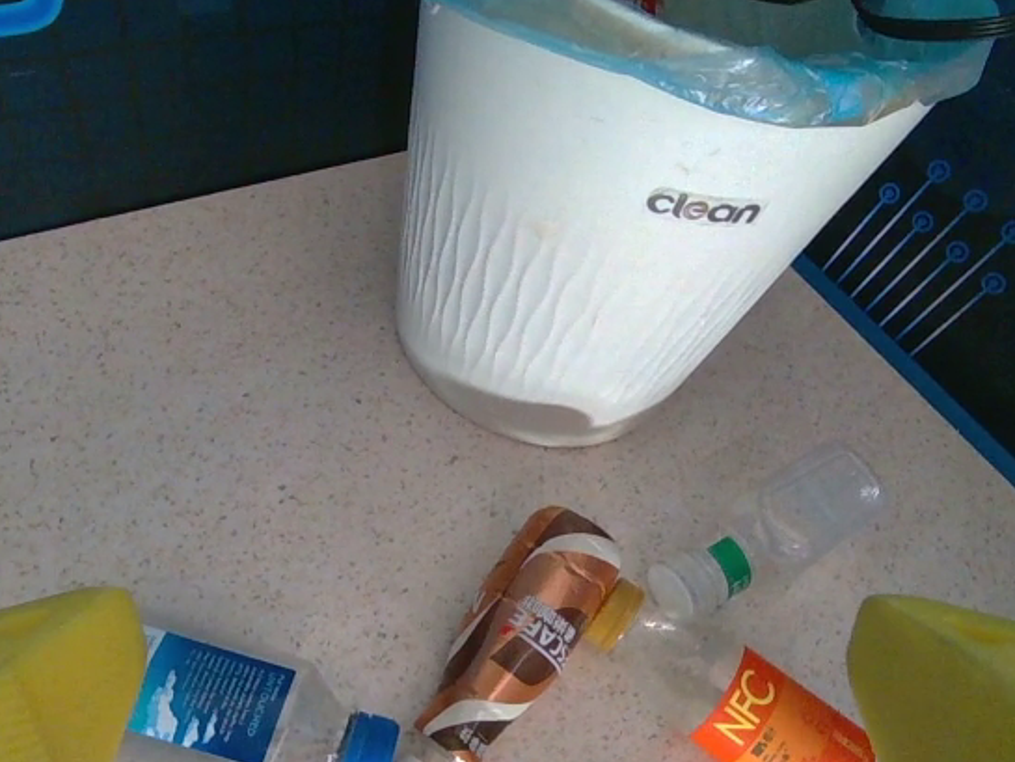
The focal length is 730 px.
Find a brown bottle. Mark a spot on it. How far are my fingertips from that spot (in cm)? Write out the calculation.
Where the fingertips would meet: pixel (492, 632), depth ≈ 9.3 cm
Brown bottle: pixel (529, 638), depth ≈ 35.8 cm
Ahead = object depth - fingertip depth = 35.8 - 9.3 = 26.5 cm
Right of the fingertips ≈ 2.2 cm
Down from the fingertips ≈ 10.0 cm
Total distance = √(ahead² + right² + down²) = √(26.5² + 2.2² + 10.0²) = 28.4 cm
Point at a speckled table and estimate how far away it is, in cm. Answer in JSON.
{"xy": [166, 423], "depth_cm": 44.1}
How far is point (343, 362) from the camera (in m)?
0.497
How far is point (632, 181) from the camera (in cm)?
29.2
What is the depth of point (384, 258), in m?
0.563
